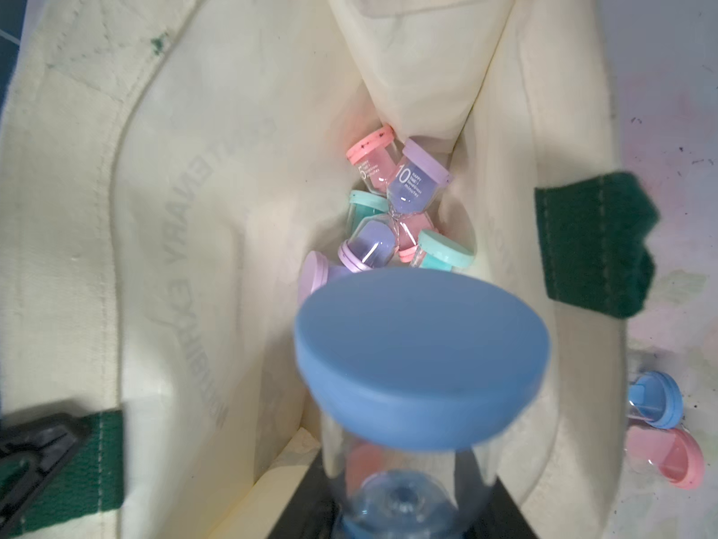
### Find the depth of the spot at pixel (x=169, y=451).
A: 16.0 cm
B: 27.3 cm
A: 16.0 cm

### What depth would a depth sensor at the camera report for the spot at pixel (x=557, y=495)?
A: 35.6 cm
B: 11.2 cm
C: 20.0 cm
B: 11.2 cm

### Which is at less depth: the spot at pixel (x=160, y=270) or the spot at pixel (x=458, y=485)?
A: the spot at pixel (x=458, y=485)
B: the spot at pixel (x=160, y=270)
A: the spot at pixel (x=458, y=485)

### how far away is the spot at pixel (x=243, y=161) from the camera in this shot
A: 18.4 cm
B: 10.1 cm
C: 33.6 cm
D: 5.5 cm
A: 18.4 cm

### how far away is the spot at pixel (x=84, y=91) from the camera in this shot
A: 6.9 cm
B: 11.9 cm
B: 11.9 cm

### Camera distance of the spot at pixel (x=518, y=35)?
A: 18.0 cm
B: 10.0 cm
B: 10.0 cm

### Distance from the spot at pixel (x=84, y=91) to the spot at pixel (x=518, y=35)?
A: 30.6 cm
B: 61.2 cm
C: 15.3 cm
C: 15.3 cm

